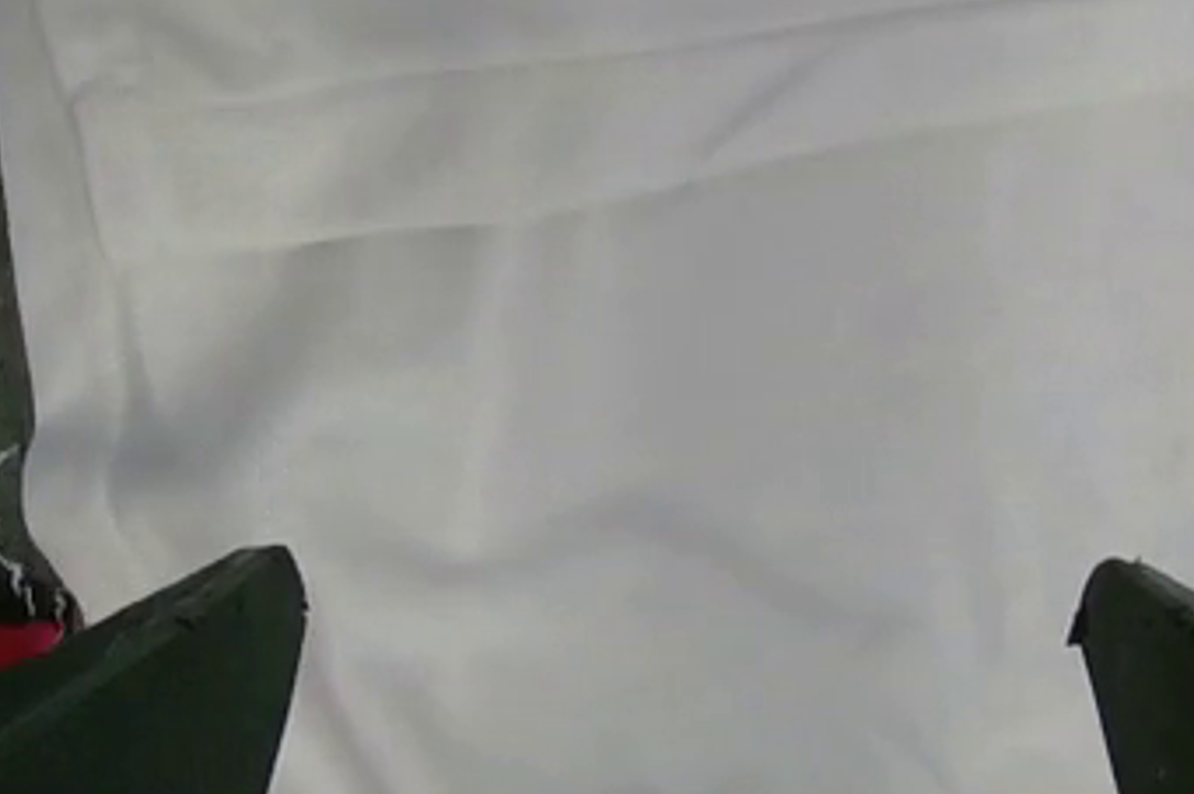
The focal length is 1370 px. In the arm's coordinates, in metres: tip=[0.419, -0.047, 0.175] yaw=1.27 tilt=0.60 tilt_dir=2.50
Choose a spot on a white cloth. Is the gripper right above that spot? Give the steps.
White cloth: at (751, 110)
Spot straight below the gripper: (534, 272)
Error right in the picture ~ 0.049 m
Error up in the picture ~ 0.035 m
Picture right, in the arm's axes = (cos(yaw), sin(yaw)) = (cos(1.27), sin(1.27)) = (0.296, 0.955)
Picture up, in the arm's axes = (-sin(yaw), cos(yaw)) = (-0.955, 0.296)
Move = error right * picture right + error up * picture up = 0.049 * (0.296, 0.955) + 0.035 * (-0.955, 0.296) = (-0.019, 0.057) m
New position = tip + move = (0.419, -0.047) + (-0.019, 0.057) = (0.400, 0.010) m
Distance to move = sqrt((-0.019)**2 + 0.057**2) = 0.060 m
Lined up (within 0.02 m)? 0.060 >= 0.02, so no
